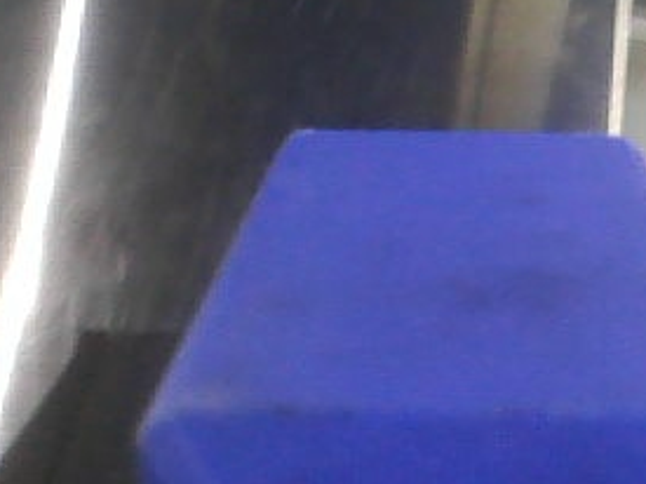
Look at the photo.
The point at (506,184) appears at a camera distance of 11 centimeters.
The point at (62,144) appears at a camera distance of 32 centimeters.
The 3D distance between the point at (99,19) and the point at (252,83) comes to 5 centimeters.
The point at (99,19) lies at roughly 34 centimeters from the camera.
